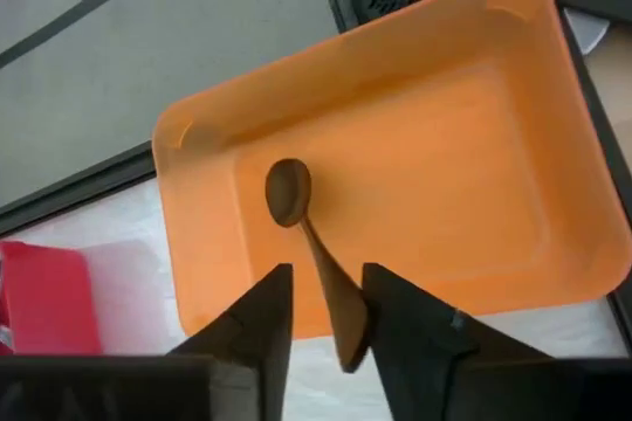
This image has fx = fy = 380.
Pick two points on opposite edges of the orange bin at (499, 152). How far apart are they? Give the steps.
Physical size: about 18.9 cm
Edge pixels: (161, 196), (598, 139)
Size in pixels = sqrt((598 - 161)^2 + (196 - 139)^2) = 441 px
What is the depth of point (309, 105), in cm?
21.9
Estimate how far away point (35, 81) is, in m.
1.627
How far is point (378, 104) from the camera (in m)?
0.219
